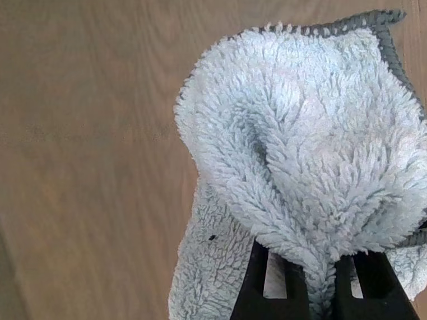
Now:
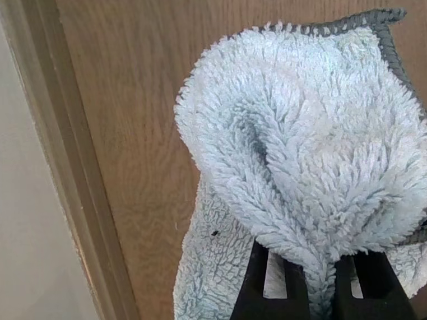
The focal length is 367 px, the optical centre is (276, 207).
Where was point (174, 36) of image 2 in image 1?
[146, 285]
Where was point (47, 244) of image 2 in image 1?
out of view
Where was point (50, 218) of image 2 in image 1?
out of view
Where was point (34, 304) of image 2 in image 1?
out of view
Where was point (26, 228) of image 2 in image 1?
out of view
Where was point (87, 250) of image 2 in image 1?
out of view
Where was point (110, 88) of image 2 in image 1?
out of view
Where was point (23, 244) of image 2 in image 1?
out of view
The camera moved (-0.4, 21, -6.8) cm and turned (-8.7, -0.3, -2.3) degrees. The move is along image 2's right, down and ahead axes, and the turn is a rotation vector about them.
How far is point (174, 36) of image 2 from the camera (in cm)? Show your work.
In image 1: (146, 285)
Lens distortion: small
With the camera's turn undone = (146, 285) rotated by (8.7, 0.3, 2.3) degrees = (149, 223)
Disparity in y = 223 − 36 = 187 px
Pixels from centre = 223 − 207 = 16 px
Depth = (focal length × move down − pixels from centre × move ahead) / disparity = (367 × 21 − 16 × (-6.8)) / 187 = (7707 − (-108.8)) / 187 = 7815.8 / 187 = 41.8 cm
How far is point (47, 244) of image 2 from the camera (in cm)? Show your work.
In image 1: out of view, so can't triangulate
Depth by eye ≈ 40.3 cm
